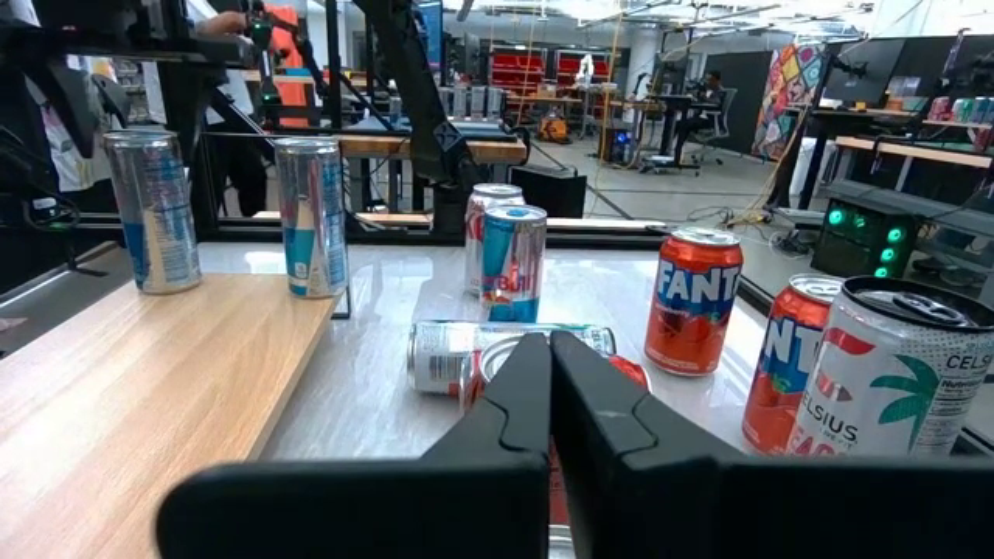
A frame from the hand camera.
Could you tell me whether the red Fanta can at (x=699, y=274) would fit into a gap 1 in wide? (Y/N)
N

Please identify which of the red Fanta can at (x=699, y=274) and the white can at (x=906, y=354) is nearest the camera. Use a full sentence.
Looking at the red Fanta can at (x=699, y=274) and the white can at (x=906, y=354), what sits nearer the lens is the white can.

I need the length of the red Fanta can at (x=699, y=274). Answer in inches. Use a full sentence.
At full length, the red Fanta can at (x=699, y=274) measures close to 4.9 in.

